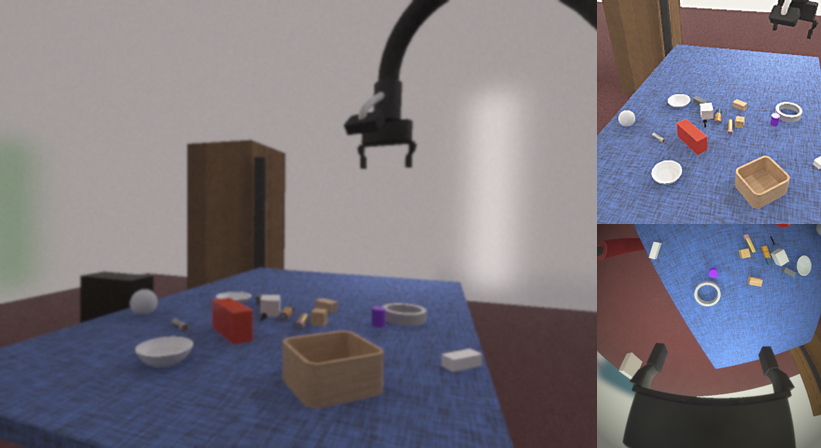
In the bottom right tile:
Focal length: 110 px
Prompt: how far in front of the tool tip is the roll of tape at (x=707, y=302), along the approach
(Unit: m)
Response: Approximately 0.320 m.

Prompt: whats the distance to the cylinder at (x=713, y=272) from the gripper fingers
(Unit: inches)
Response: The gap is 11.5 in.

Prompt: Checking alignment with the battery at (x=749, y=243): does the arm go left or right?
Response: Right, that's it.

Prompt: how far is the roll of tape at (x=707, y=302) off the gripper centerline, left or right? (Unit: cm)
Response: For the roll of tape at (x=707, y=302): 2.6 cm left.

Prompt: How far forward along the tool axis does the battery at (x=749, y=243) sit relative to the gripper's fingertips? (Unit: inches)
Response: The battery at (x=749, y=243): 12.3 in.

